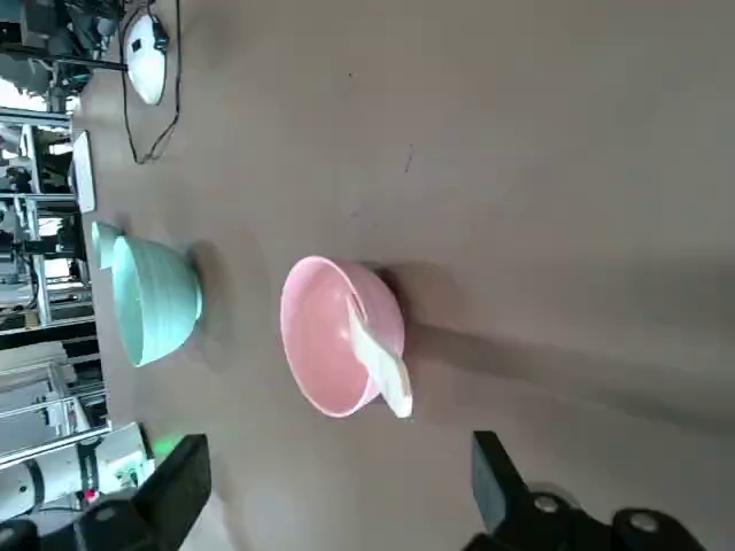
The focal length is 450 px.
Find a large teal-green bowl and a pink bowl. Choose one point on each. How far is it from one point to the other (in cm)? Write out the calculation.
Large teal-green bowl: at (156, 289), depth ≈ 60.4 cm
Pink bowl: at (327, 372), depth ≈ 36.6 cm
Offset in the image plane ≈ 26.3 cm
Depth offset = 60.4 − 36.6 = 23.8 cm
Distance = √(offset in the image plane² + depth offset²) = √(26.3² + 23.8²) = 35.5 cm
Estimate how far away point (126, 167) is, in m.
0.98
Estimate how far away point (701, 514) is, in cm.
20.2
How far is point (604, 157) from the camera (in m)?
0.22
